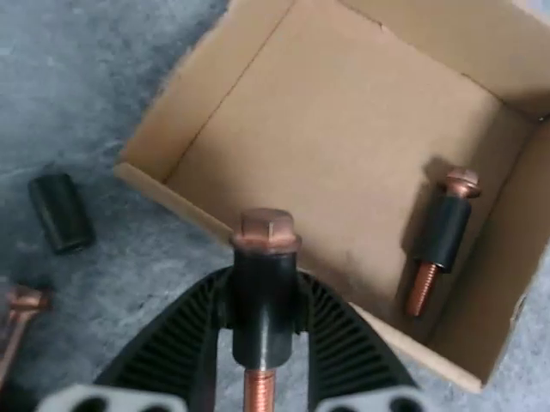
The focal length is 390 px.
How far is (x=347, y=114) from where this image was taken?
0.726ft

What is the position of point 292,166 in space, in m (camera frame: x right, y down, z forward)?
(0.004, -0.022, 0.210)

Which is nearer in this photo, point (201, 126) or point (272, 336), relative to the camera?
point (272, 336)

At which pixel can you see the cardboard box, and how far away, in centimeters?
(326, 147), 21.5 centimeters

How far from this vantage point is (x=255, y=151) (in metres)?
0.210

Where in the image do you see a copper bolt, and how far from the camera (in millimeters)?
[17, 318], 171 millimeters

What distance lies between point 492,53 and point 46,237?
0.239 meters

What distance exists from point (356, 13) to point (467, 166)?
0.112 meters

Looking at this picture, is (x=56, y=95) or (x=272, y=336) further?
(x=56, y=95)

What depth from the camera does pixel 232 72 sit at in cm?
20.6

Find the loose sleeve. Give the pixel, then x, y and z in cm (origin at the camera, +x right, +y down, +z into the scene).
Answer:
[60, 213], at (-10.4, 0.3, 18.0)

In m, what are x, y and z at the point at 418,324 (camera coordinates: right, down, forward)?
(0.067, 0.059, 0.196)

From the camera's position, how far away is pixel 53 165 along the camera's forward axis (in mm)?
198

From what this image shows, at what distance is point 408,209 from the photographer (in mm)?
212

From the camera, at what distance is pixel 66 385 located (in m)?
0.175

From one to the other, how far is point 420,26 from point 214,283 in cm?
18.3

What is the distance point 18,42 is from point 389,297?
9.49 inches

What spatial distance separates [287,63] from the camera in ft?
0.739

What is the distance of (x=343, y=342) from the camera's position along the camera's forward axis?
9.3 cm

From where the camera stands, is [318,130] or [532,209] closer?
[532,209]
